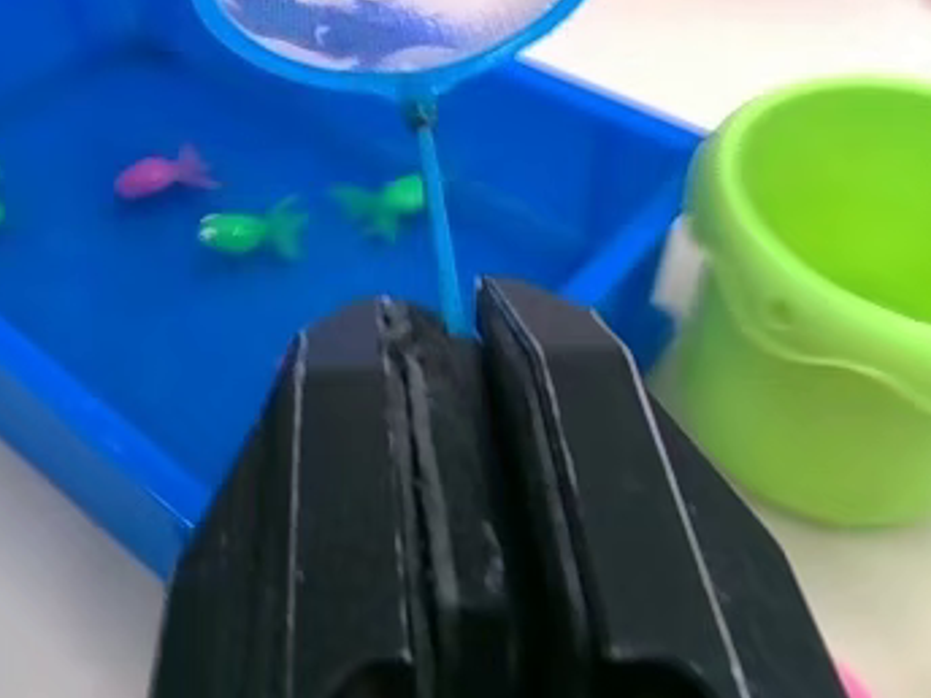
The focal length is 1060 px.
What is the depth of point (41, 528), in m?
0.299
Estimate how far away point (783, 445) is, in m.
0.274
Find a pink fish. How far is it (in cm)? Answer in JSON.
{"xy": [152, 174], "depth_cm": 38.8}
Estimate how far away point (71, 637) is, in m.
0.274
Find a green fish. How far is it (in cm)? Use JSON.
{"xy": [236, 234], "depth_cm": 36.2}
